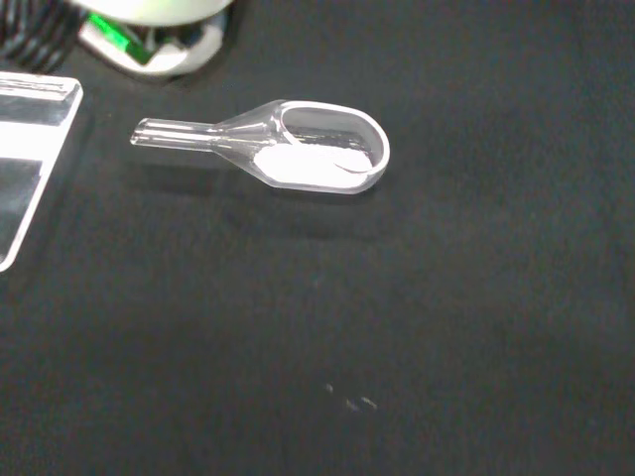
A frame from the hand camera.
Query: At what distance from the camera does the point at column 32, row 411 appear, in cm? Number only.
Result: 21.2
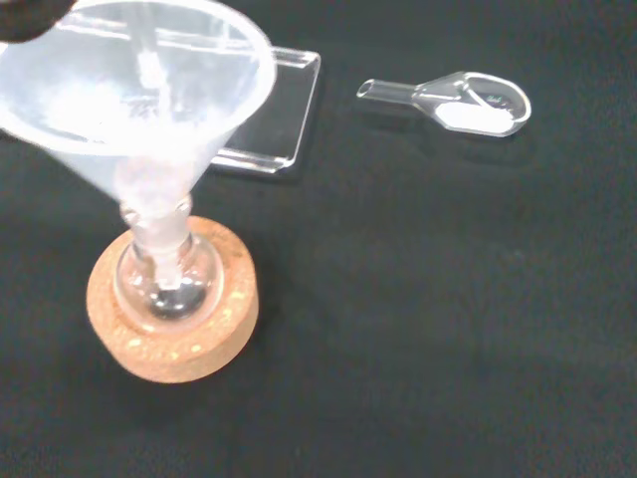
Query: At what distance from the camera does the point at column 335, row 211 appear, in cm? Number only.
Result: 35.8
